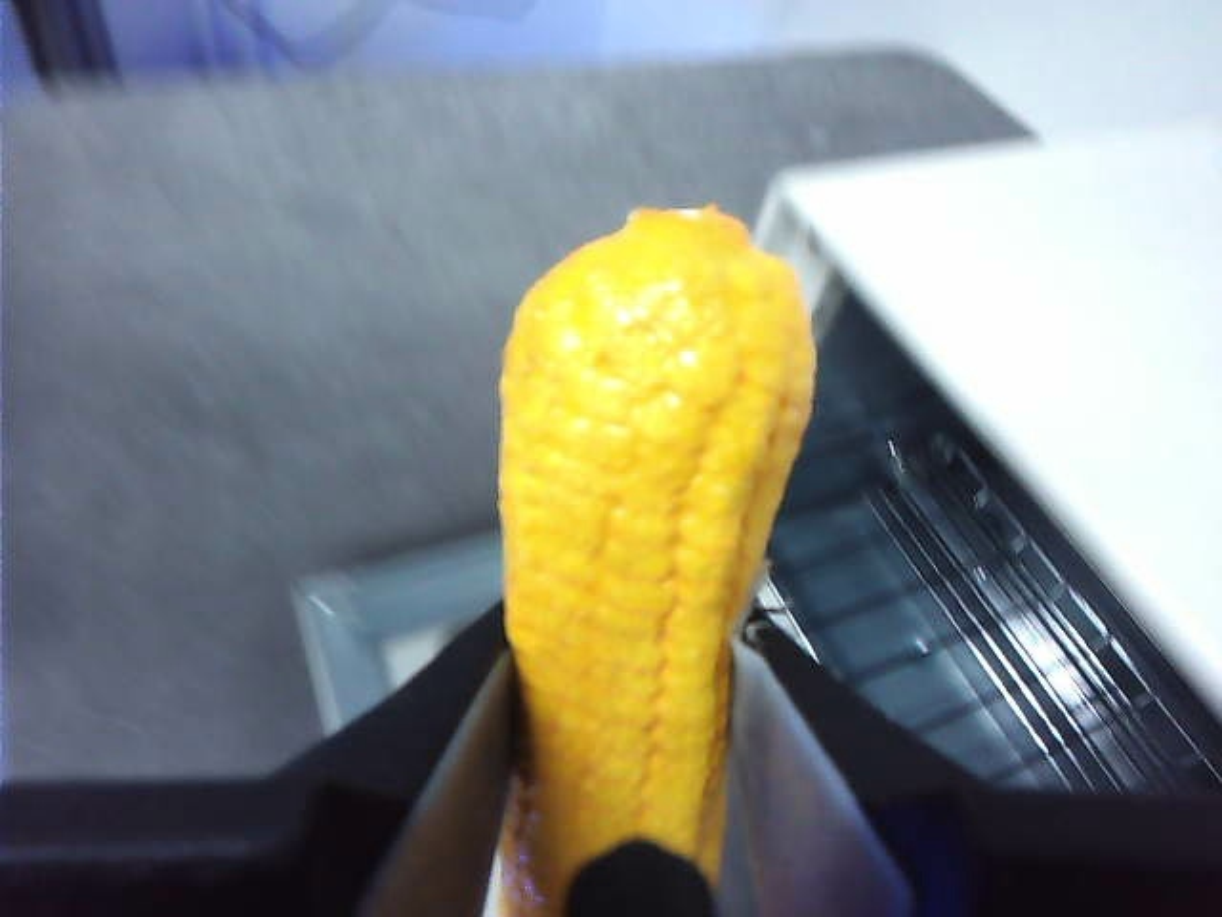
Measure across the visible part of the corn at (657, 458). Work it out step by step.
True size ≈ 7.9 cm
Endpoints: (657, 211), (657, 843)
Apparent size = 843 - 211 = 632 px
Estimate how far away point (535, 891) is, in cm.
11.8
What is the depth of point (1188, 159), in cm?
31.1
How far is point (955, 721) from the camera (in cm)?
36.5
